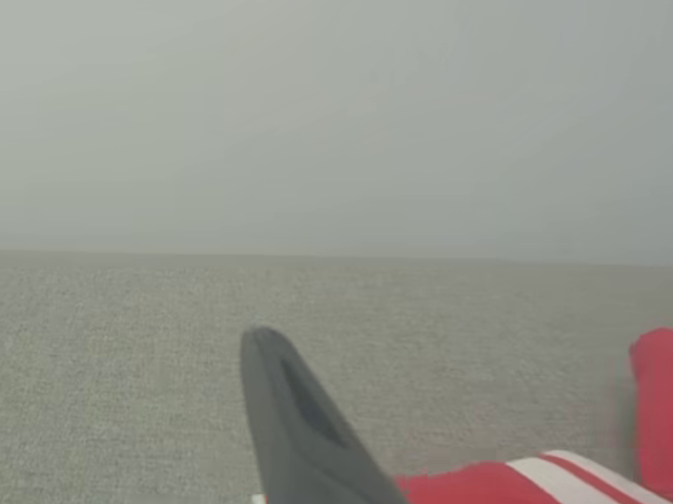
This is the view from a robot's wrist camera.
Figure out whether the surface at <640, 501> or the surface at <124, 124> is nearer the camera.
the surface at <640, 501>
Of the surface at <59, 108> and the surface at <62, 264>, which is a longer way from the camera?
the surface at <59, 108>
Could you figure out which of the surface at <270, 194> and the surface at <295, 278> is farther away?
the surface at <270, 194>
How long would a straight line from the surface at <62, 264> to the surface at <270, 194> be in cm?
23.4 cm
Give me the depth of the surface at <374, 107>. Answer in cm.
60.2 cm
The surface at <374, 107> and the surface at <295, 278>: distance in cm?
21.7 cm
